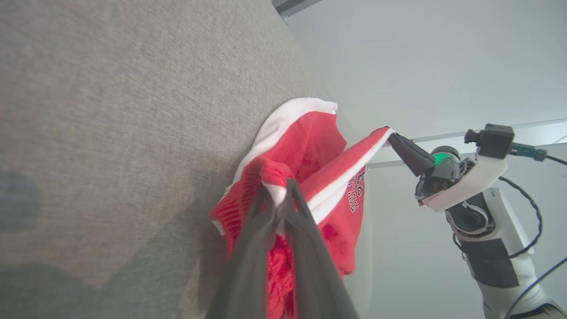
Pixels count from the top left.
Q1. What's the length of the vector from the spot at 70,270 to the spot at 187,78 in metres? A rough figure will do.
A1. 0.12m

Q2. How far from the spot at 185,96 is the spot at 155,25 in metres? A rough figure will do.
A2. 0.04m

Q3. Compare the depth of the spot at 187,78 and the spot at 97,223. Which is farther?
A3. the spot at 187,78

Q4. The spot at 85,165 further away than the spot at 192,80?
A4. no

Q5. Under 0.2m from the camera, the spot at 70,270?
A5. yes

Q6. Determine whether the spot at 155,25 is positioned at a distance of less than 0.058m from the camera.
A6. no

Q7. What's the distance to the spot at 185,96 from the camera position in metres? A rough figure will do.
A7. 0.13m

